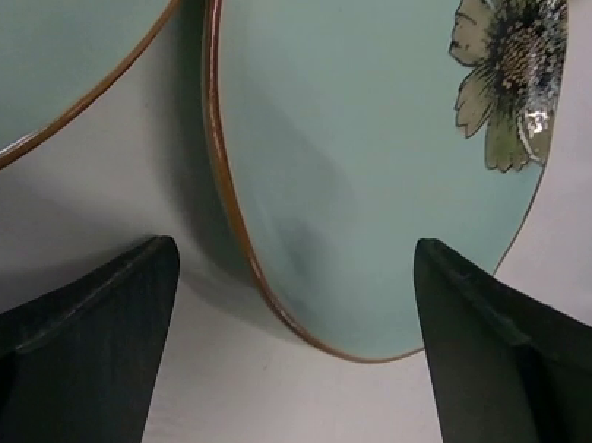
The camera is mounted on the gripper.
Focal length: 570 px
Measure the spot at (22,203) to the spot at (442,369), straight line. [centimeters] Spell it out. Ten centimetres.
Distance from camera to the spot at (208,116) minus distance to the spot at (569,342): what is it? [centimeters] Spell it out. Five centimetres.
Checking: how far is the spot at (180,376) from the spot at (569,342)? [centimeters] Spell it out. Eleven centimetres.
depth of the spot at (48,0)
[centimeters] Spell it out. Eleven centimetres.
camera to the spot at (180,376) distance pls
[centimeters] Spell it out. Sixteen centimetres.
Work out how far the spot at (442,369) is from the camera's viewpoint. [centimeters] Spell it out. Twelve centimetres.
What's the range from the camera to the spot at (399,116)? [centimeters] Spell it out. Twenty-one centimetres.
